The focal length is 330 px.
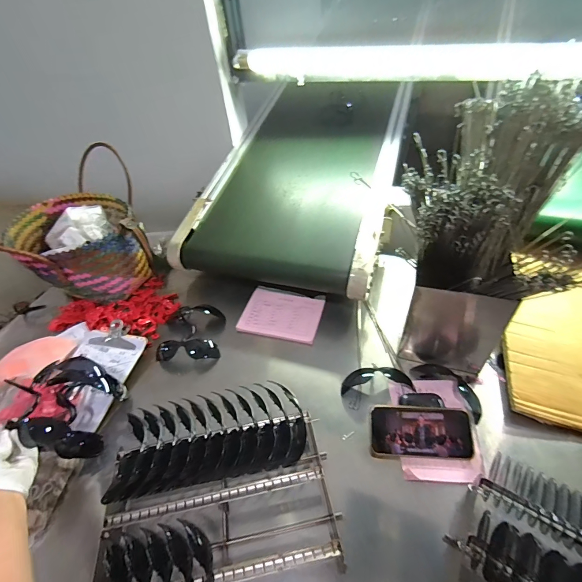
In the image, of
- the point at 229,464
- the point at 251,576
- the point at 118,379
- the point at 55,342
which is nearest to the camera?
the point at 251,576

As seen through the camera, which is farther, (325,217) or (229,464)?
(325,217)

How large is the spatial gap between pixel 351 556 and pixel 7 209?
1778mm

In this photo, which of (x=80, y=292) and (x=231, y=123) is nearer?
(x=80, y=292)

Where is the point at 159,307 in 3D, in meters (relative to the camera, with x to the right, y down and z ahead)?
(-0.320, 0.040, 0.814)

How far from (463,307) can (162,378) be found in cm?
65.7

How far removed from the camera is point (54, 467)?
1.783 ft

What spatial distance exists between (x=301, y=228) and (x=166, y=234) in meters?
0.448

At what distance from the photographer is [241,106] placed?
1025mm

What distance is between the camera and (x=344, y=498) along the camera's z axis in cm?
103.3

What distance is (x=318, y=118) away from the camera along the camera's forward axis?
3.402ft

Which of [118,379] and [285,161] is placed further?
[285,161]

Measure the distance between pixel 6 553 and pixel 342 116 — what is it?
1151 mm

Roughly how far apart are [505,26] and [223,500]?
1731 millimetres

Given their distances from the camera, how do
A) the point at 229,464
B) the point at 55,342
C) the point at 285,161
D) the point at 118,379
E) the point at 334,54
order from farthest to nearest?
the point at 285,161, the point at 334,54, the point at 55,342, the point at 118,379, the point at 229,464

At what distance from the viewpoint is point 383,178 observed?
2.697ft

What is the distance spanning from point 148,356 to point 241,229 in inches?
14.48

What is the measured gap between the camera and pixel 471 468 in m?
0.512

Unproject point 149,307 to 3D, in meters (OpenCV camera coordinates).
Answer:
(-0.346, 0.039, 0.815)

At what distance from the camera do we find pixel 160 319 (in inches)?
31.10

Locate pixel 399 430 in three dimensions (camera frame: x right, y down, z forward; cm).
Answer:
(17.6, 22.6, 54.2)

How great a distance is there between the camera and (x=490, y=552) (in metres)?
0.384

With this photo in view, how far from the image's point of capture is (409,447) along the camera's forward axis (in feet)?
1.747
